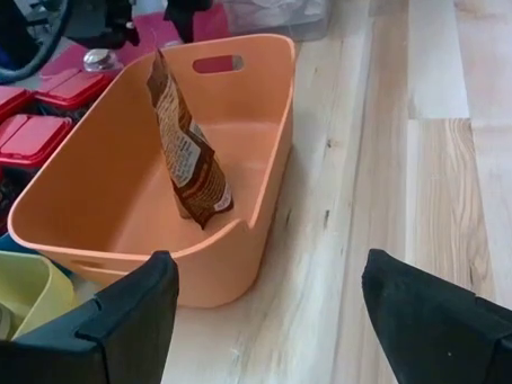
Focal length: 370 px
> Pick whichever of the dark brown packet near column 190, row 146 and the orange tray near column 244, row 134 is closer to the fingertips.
the dark brown packet
